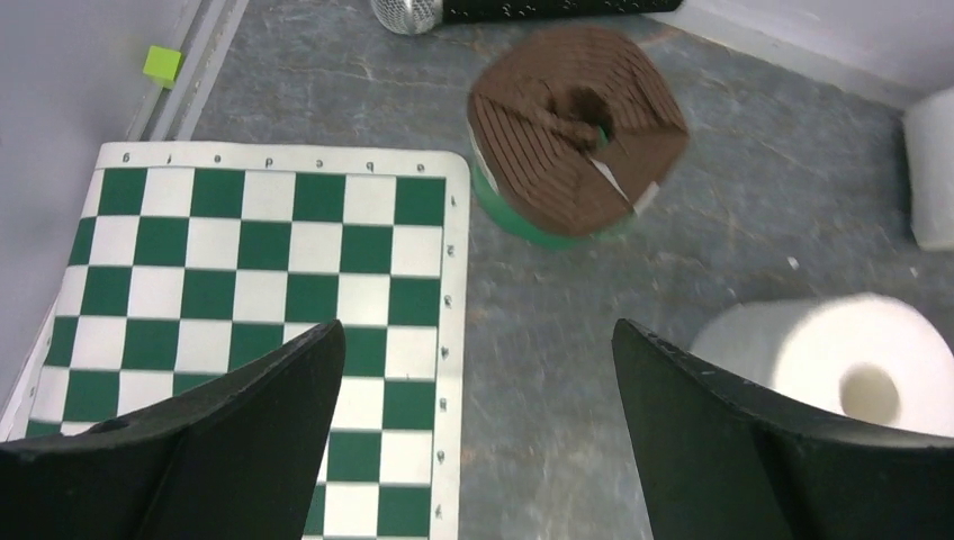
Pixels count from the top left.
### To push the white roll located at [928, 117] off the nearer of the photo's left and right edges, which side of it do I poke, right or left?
left

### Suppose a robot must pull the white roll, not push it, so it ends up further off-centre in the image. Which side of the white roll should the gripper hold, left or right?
right

